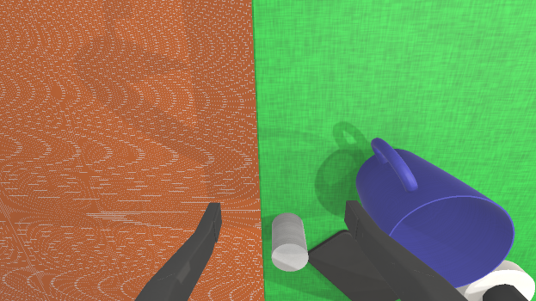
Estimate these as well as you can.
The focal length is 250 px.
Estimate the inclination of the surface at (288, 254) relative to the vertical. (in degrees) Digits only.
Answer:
90
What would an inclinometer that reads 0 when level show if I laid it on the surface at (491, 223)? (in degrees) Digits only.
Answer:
87
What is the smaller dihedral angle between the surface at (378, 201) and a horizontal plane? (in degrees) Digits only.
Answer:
86
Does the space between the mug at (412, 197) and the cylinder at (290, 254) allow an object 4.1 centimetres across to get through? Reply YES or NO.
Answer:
YES
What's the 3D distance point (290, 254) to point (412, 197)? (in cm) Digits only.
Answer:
14.8
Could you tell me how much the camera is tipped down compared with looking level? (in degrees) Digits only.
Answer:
67
